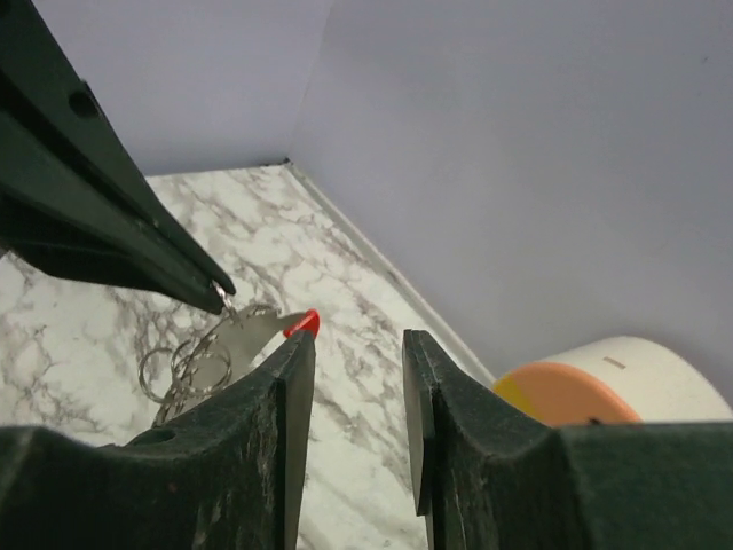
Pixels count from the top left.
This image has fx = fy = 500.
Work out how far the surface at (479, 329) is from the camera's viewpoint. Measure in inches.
Approximately 30.4 inches.
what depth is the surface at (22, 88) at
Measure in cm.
Approximately 14.9 centimetres.
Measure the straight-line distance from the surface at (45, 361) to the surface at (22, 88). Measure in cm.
Approximately 47.2 centimetres.
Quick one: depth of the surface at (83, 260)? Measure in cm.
Approximately 19.4 centimetres.
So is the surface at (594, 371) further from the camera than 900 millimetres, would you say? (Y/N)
N.
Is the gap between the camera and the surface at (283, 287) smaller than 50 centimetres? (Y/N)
N.
